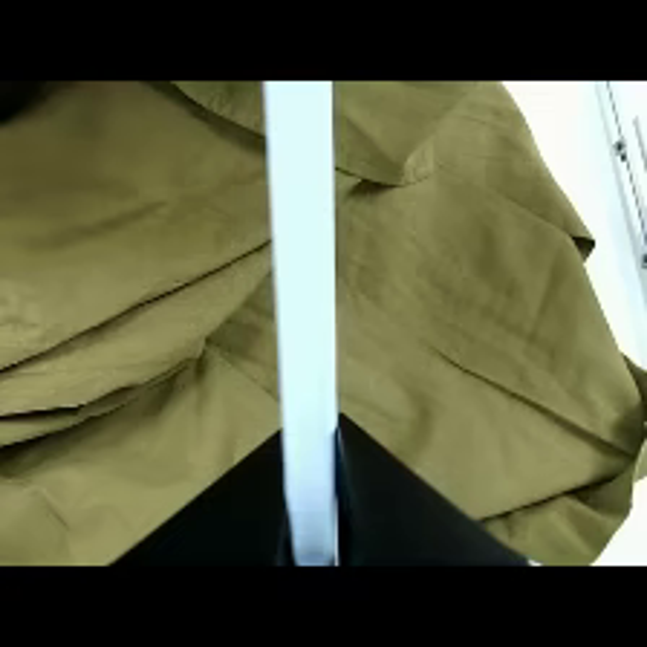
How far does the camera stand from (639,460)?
316 millimetres

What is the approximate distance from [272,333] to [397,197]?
3.77 inches

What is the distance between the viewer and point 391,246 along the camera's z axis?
0.35 m

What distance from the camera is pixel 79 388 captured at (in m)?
0.27

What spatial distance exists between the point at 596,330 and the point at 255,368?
16.8cm

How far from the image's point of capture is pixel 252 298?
12.95 inches

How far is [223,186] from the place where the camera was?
0.33 m

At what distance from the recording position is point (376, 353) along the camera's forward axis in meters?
0.34

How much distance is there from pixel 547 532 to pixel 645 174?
8.19 inches

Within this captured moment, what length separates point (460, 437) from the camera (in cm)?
32.6

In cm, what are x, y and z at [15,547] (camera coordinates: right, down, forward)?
(-10.9, 8.1, 26.5)

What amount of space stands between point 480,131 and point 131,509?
25.8 centimetres

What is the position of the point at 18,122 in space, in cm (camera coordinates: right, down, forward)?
(-12.4, -9.3, 30.5)

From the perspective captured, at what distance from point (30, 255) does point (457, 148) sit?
21.9 centimetres

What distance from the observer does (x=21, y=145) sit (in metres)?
0.30

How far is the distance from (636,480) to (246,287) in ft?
0.66

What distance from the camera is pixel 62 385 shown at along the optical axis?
26.7cm

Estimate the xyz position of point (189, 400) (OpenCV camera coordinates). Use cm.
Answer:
(-5.0, 2.9, 30.8)
